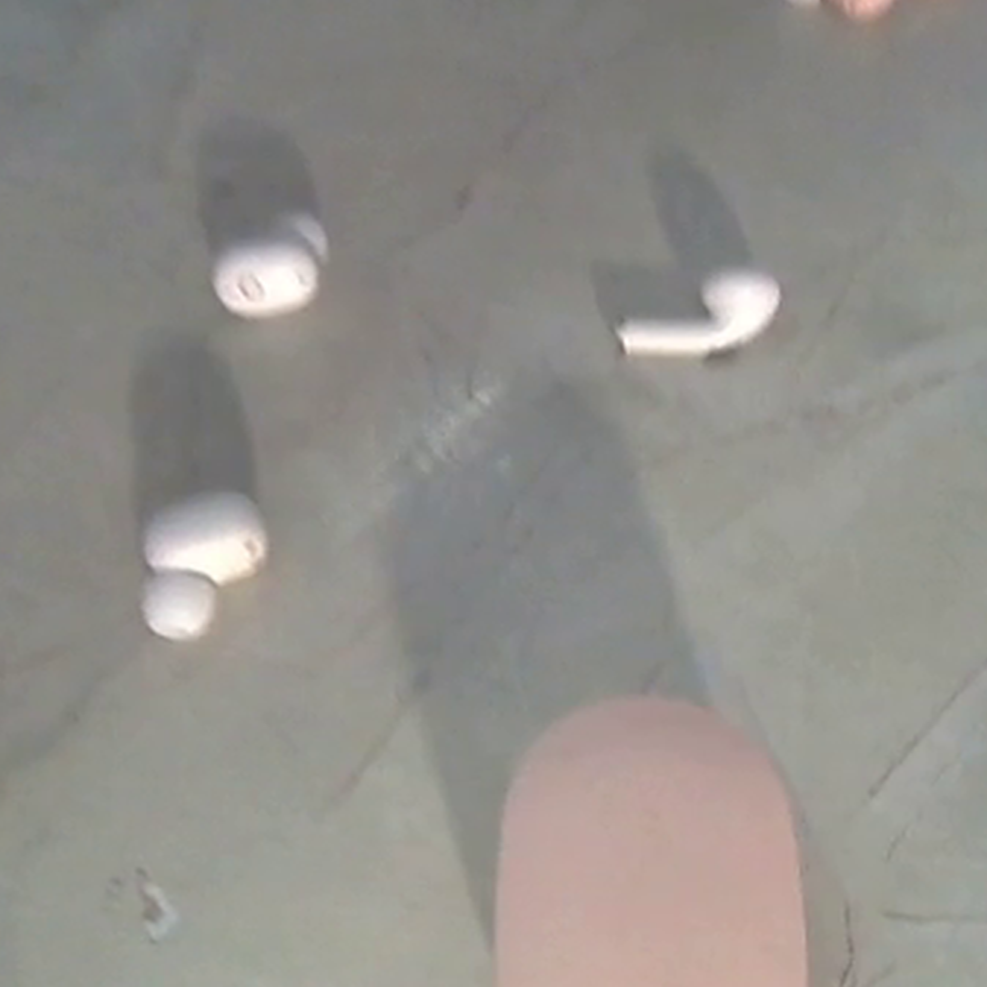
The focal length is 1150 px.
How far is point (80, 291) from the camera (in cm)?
24.6
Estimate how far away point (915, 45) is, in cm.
27.0
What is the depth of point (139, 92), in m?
0.278
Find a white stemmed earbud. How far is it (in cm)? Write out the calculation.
Location: (267, 276)
Endpoints: (223, 301), (326, 244)
Span in the image = √((326 − 223)² + (301 − 244)²) = 118 px
Real span ≈ 2.4 cm
Distance from the camera = focal length × real span / span in the image = 1150 × 2.4 / 118 = 23.4 cm
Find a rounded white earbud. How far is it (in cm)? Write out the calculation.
Location: (209, 537)
Endpoints: (144, 538), (267, 538)
Span in the image = 267 − 144 = 123 px
Real span ≈ 2.1 cm
Distance from the camera = focal length × real span / span in the image = 1150 × 2.1 / 123 = 19.6 cm
